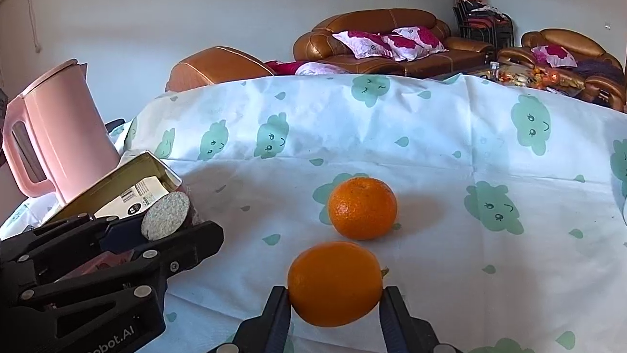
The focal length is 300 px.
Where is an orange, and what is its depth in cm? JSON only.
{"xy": [333, 281], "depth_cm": 10.9}
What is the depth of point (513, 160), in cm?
24.1
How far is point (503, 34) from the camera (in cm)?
274.6
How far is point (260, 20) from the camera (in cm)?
205.7
